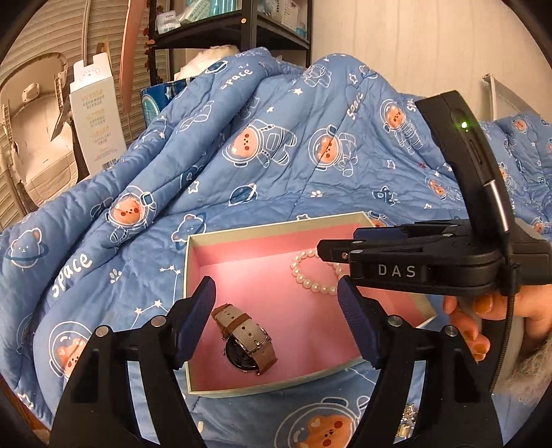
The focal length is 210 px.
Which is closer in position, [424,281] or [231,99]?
[424,281]

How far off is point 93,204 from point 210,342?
0.719ft

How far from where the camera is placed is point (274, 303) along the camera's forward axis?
0.644ft

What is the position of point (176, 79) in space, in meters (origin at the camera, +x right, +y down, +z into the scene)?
(-0.341, -0.492, 0.547)

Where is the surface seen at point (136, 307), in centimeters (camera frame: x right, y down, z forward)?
(-14.1, 8.6, 16.8)

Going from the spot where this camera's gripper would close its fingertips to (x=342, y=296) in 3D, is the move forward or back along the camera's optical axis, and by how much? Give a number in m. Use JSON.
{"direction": "back", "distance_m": 0.027}

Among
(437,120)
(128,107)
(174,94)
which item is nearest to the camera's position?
(437,120)

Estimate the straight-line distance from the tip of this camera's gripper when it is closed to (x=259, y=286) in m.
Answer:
0.086

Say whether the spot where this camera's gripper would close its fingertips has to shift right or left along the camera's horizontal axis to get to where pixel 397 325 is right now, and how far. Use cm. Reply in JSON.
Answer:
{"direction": "right", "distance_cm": 4.7}

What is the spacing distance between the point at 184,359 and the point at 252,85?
402 mm

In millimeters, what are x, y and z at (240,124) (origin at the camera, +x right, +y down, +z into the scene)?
(-62, -173, 344)

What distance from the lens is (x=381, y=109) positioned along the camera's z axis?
1.158ft

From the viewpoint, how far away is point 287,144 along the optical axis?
31.8 cm

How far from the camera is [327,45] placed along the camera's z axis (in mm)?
920

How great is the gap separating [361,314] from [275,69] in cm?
49.0

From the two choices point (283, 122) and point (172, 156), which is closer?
point (172, 156)

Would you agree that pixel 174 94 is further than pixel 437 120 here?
Yes

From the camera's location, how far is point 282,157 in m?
0.324

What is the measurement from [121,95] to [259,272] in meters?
0.639

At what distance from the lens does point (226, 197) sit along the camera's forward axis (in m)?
0.318

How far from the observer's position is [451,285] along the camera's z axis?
0.212 ft

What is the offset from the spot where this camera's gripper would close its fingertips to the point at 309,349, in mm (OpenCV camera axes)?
(30, 76, 29)

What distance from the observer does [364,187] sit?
364mm

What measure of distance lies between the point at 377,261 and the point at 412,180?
39.1cm

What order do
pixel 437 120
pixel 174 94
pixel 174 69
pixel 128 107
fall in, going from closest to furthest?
pixel 437 120 < pixel 174 94 < pixel 128 107 < pixel 174 69

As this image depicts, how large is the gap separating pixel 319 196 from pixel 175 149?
0.234 metres

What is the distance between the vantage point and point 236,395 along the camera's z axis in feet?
0.377
